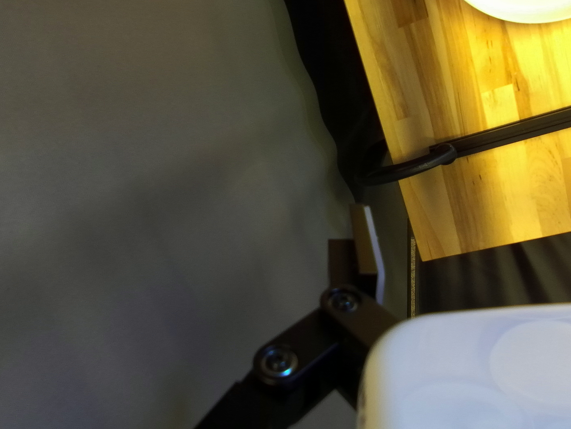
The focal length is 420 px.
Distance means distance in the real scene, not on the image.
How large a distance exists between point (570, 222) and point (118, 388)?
52.4cm

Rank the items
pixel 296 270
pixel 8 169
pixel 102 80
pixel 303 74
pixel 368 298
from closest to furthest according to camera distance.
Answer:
pixel 368 298
pixel 8 169
pixel 102 80
pixel 296 270
pixel 303 74

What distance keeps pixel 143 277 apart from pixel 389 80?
0.365 meters

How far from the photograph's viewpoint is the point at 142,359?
0.280 m

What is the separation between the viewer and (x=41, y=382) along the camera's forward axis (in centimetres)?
23.0

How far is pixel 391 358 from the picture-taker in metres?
0.071

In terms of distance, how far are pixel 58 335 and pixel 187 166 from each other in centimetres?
16.4

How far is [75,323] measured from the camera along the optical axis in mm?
251

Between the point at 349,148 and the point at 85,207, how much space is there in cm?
36.5

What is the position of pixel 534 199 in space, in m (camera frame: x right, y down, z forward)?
(0.308, -0.019, 0.506)

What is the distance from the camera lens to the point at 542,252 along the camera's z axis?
0.519 metres

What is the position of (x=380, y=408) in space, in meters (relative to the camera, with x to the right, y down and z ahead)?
(0.015, 0.031, 0.065)

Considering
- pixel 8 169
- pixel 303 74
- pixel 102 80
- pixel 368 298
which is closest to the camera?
pixel 368 298

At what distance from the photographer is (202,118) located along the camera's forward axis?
15.21 inches

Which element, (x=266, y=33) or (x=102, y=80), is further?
(x=266, y=33)

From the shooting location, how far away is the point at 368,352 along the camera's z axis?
8.7cm

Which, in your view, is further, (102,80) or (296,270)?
(296,270)

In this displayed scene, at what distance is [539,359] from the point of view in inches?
2.62

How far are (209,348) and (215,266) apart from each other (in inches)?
2.58

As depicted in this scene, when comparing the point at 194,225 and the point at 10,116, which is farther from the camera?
the point at 194,225

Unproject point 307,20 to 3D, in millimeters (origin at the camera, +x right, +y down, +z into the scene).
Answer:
(28, -235, 519)

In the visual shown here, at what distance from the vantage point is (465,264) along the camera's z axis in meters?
0.557

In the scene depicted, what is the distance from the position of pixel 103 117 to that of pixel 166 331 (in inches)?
6.02
